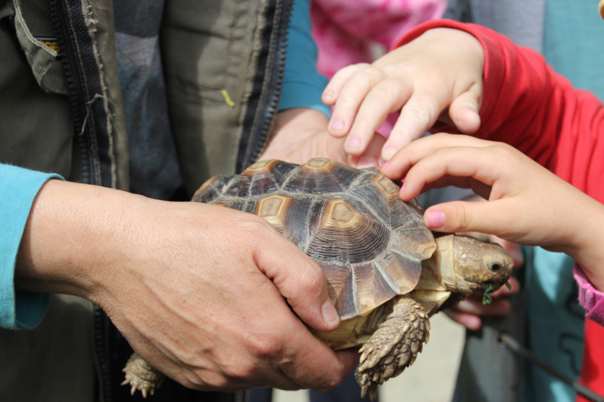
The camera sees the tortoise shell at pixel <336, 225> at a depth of 0.391 m.
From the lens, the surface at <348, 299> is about 0.383 m away.
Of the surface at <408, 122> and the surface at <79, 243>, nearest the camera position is the surface at <79, 243>.
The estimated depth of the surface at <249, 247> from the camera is 0.340 m.
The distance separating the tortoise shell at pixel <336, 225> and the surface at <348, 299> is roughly 0.046 m.
